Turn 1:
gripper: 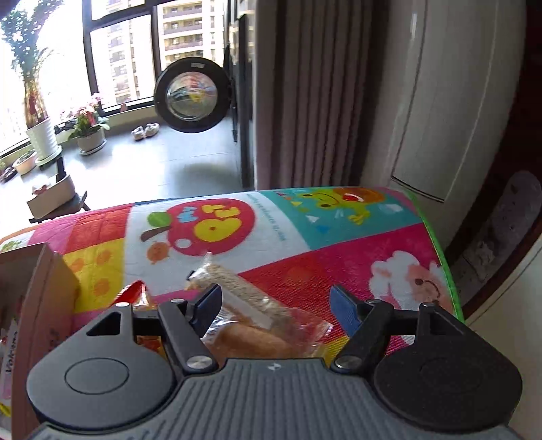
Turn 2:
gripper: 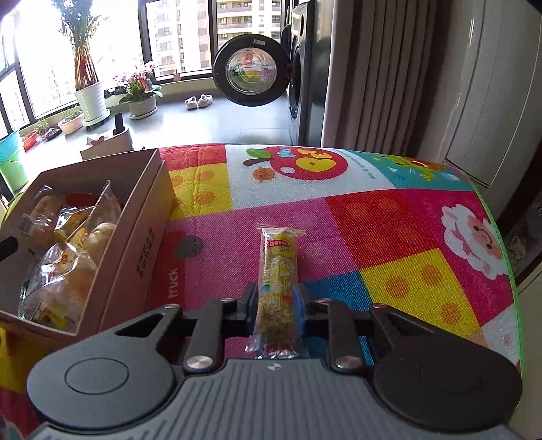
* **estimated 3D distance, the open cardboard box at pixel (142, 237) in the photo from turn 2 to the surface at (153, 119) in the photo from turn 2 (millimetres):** 2088
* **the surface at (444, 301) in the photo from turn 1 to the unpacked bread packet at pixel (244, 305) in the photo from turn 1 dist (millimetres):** 208
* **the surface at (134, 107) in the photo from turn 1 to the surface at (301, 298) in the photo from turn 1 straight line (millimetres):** 2558
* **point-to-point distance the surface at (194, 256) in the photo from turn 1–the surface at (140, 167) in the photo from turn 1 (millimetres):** 1520
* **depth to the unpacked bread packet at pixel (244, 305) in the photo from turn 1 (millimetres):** 193
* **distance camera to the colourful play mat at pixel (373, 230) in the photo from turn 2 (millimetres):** 246
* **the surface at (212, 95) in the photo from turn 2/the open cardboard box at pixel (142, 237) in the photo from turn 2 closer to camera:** open cardboard box at pixel (142, 237) in the photo from turn 2
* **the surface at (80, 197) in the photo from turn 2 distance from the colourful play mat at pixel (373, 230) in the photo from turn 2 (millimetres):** 322
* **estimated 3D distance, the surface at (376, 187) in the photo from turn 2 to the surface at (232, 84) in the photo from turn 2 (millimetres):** 1517
